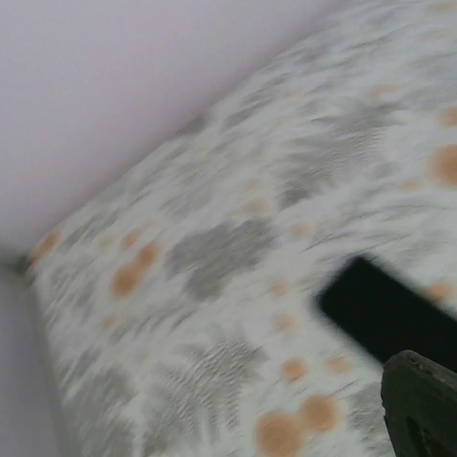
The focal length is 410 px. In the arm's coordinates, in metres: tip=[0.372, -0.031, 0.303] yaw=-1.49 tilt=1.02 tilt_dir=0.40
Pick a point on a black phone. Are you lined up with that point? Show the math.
Black phone: at (410, 324)
Spot straight below the gripper: (361, 429)
Offset right in the image ~ 0.053 m
Offset up in the image ~ 0.075 m
Image right, in the arm's axes = (cos(yaw), sin(yaw)) = (cos(-1.49), sin(-1.49)) = (0.081, -0.997)
Image up, in the arm's axes = (-sin(yaw), cos(yaw)) = (0.997, 0.081)
Move = offset right * image right + offset up * image up = 0.053 * (0.081, -0.997) + 0.075 * (0.997, 0.081) = (0.079, -0.047) m
Goal = tip + move = (0.372, -0.031) + (0.079, -0.047) = (0.451, -0.078) m
Distance to move = sqrt(0.079**2 + (-0.047)**2) = 0.092 m
Lined up (within 0.02 m)? 0.092 >= 0.02, so no
